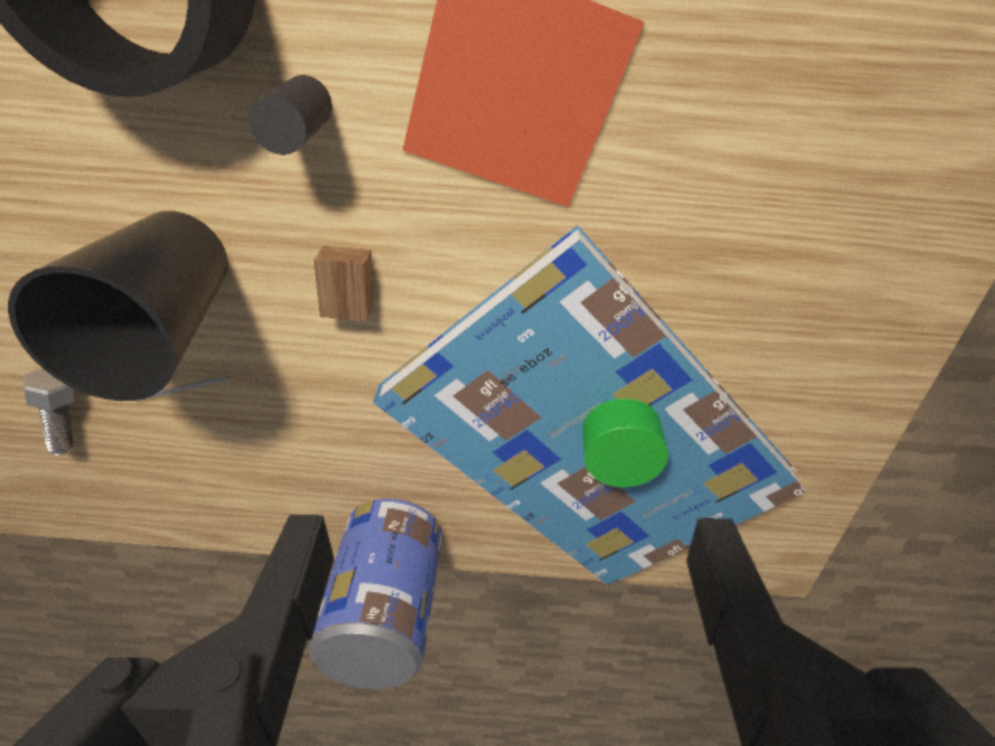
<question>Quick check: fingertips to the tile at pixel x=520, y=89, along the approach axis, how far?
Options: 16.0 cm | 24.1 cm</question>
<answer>24.1 cm</answer>
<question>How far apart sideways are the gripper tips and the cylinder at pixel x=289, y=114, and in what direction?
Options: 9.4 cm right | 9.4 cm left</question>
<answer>9.4 cm left</answer>
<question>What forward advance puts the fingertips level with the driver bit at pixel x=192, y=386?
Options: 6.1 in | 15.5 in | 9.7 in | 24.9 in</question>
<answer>9.7 in</answer>
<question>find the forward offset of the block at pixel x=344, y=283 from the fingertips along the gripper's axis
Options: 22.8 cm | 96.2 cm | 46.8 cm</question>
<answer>22.8 cm</answer>
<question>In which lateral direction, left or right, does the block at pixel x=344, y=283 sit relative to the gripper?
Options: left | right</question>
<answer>left</answer>
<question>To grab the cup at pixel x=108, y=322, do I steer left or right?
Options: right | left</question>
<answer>left</answer>
